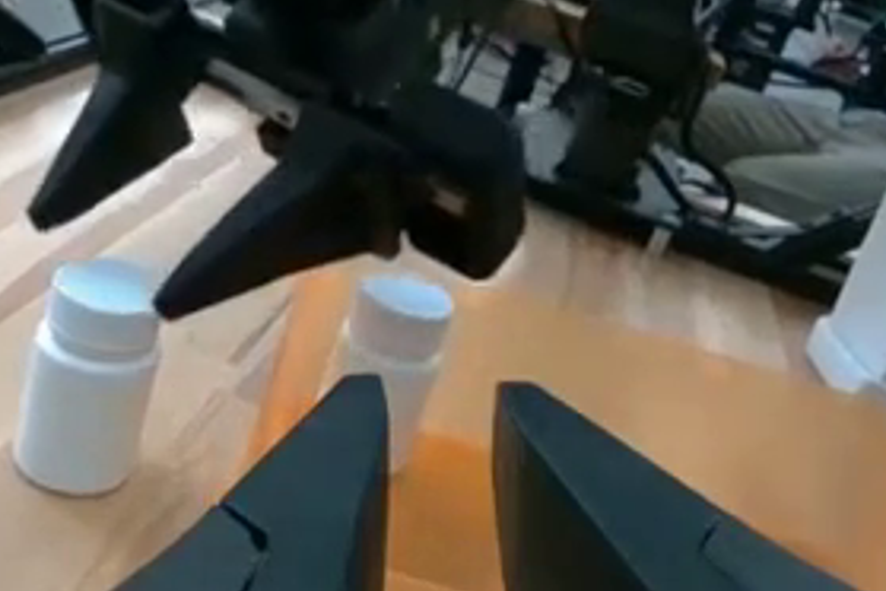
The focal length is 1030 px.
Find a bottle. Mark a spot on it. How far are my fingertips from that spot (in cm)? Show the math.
Where the fingertips would meet: at (452, 437), depth ≈ 11.0 cm
Bottle: at (90, 363), depth ≈ 31.3 cm
Ahead = object depth - fingertip depth = 31.3 - 11.0 = 20.3 cm
Right of the fingertips ≈ -9.1 cm
Down from the fingertips ≈ 1.3 cm
Distance = √(ahead² + right² + down²) = √(20.3² + (-9.1)² + 1.3²) = 22.3 cm
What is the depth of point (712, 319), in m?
0.64
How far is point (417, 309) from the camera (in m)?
0.36
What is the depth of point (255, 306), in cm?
48.5
